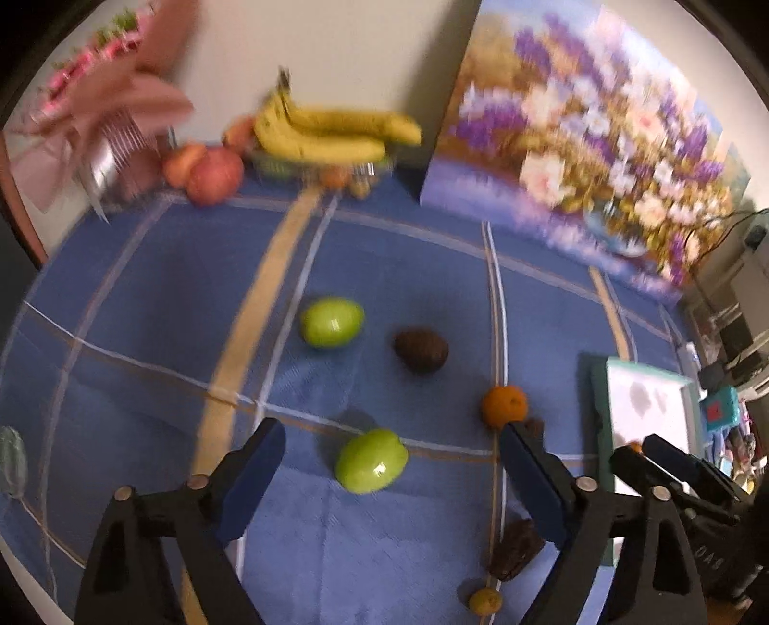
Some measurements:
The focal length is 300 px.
If you numbered the orange at [503, 405] and the green fruit at [371, 460] from right to left, which would get number 1: the orange at [503, 405] or the green fruit at [371, 460]?
Options: the orange | the green fruit
the orange
If this photo were rotated 180 degrees, which would then sit nearer the top edge, the dark brown fruit at [422, 350] or the green fruit at [371, 460]?
Options: the dark brown fruit | the green fruit
the green fruit
Tallying items from right to left across the image, does the green fruit at [371, 460] get tallied before the orange at [503, 405]?
Options: no | yes
no
